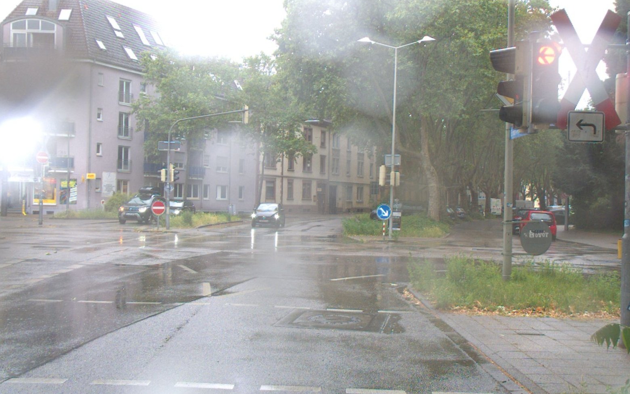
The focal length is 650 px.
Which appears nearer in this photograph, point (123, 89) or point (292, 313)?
point (292, 313)

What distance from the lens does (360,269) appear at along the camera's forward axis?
27.6 metres

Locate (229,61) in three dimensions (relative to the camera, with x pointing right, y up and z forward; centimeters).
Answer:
(-729, 1106, 5556)

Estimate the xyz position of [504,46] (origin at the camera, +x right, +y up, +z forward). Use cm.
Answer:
(208, 158, 719)

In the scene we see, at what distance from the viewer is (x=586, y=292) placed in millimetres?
10001

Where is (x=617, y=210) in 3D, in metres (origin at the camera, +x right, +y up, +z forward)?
(20.08, -0.85, 43.35)

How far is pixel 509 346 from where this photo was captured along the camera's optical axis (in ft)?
23.0

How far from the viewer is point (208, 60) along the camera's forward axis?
5550 centimetres

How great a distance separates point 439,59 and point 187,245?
17523 millimetres

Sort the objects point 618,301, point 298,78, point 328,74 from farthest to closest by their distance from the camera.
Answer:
point 298,78, point 328,74, point 618,301

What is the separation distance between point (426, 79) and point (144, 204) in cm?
1607

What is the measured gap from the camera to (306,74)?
37.1m

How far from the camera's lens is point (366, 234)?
106 feet

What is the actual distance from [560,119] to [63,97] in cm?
5103

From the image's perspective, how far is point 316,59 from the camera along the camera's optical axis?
3398cm

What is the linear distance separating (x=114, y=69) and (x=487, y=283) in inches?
1972

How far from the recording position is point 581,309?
9.24m

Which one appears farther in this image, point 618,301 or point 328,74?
point 328,74

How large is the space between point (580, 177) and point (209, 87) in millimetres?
28533

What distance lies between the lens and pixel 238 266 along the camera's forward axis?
13666mm

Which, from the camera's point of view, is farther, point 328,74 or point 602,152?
point 602,152

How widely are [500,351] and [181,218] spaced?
3066 cm

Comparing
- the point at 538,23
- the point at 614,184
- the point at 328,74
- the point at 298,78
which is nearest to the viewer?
the point at 538,23
